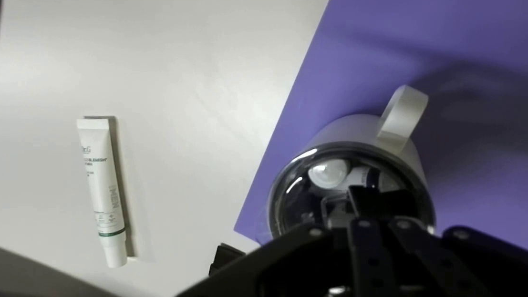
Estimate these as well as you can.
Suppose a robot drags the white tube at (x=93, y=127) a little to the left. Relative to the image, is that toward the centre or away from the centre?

away from the centre

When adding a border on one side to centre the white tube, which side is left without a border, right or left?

right

